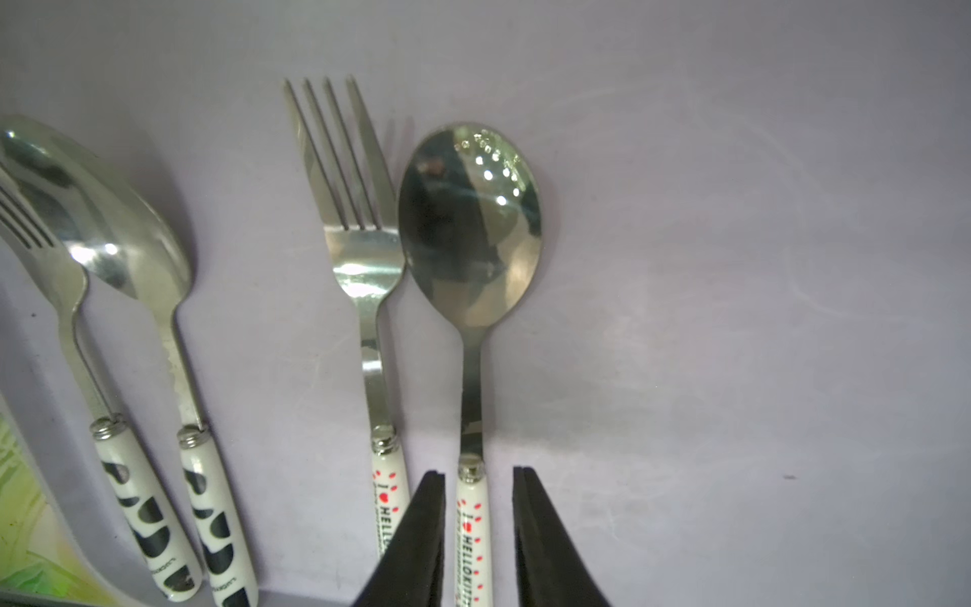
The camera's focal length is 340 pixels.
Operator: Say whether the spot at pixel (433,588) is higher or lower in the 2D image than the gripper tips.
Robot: lower
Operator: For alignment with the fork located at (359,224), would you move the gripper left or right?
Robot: left
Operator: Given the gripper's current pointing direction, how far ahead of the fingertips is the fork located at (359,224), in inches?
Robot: 1.3 inches
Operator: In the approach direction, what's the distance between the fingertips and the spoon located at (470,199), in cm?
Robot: 2.5 centimeters
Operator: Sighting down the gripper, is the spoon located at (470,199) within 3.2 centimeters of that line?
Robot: no
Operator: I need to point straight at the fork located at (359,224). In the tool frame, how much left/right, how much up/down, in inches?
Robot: 1.3 inches left, 2.4 inches up
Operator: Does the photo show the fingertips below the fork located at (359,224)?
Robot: yes
